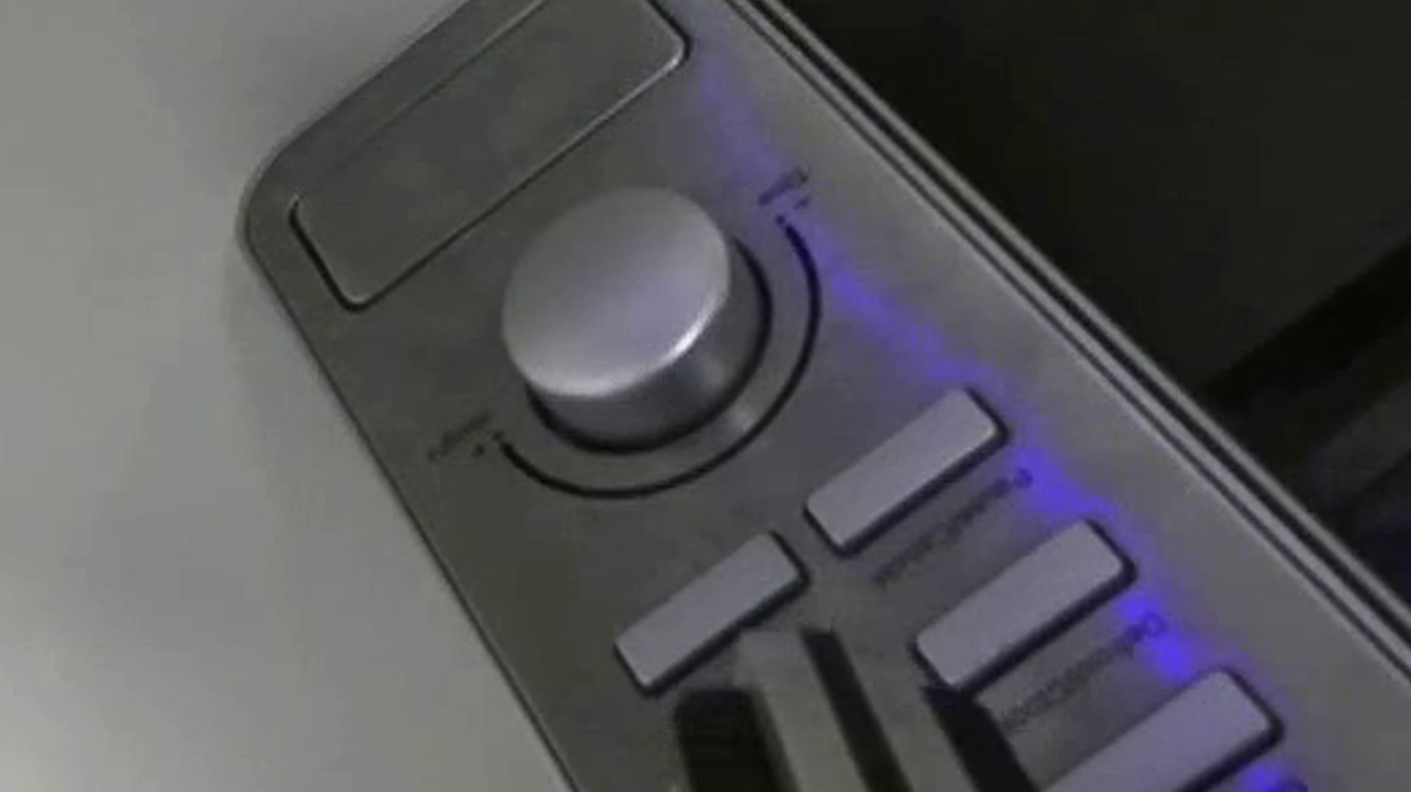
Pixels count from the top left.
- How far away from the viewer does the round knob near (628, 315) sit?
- 22.4 cm
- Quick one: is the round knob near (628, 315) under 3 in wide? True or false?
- true
